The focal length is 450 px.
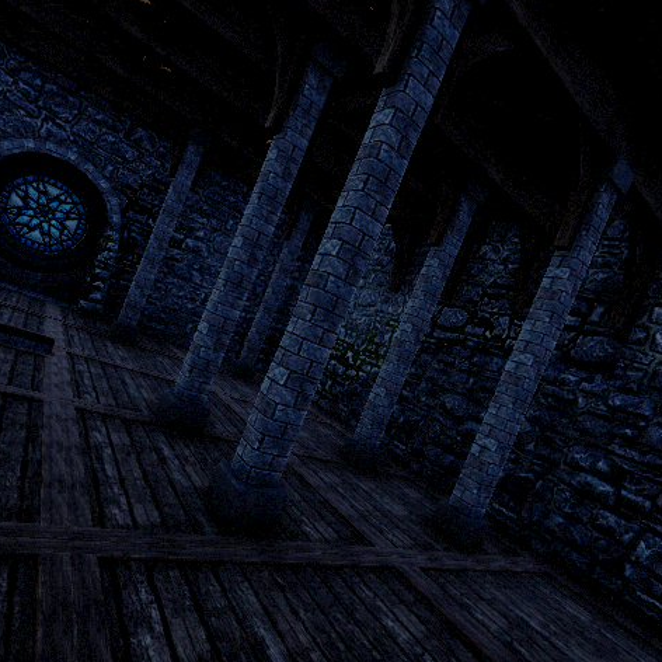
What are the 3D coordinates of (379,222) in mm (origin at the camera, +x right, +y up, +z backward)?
(451, 957, -4129)

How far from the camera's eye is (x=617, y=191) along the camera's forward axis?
5.91m

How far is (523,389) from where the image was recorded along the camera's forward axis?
573 centimetres

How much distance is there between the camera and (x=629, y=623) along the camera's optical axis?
4.98 m

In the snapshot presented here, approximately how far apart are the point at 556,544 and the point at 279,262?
979 centimetres

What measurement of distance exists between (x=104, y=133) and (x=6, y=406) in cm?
1049

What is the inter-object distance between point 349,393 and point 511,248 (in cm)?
564

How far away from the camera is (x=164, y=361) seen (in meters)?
10.8

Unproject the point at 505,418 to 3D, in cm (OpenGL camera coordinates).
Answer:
(232, -118, -573)

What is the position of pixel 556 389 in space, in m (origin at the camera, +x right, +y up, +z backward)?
(3.90, -1.03, -7.48)

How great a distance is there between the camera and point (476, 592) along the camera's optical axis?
435 cm

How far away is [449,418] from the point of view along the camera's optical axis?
29.8 ft

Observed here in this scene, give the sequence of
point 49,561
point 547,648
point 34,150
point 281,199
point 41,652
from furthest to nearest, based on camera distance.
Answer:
point 34,150
point 281,199
point 547,648
point 49,561
point 41,652

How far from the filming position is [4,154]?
466 inches

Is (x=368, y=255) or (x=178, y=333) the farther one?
(x=178, y=333)

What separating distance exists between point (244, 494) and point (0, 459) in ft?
6.22

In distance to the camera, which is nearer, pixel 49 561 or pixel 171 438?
pixel 49 561

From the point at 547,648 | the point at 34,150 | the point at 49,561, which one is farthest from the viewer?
the point at 34,150

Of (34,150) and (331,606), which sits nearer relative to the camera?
(331,606)

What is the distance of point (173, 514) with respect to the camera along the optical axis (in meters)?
3.71

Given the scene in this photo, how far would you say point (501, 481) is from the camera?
24.4ft

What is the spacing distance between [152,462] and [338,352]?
31.2 feet

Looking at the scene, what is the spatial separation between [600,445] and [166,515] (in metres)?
6.21
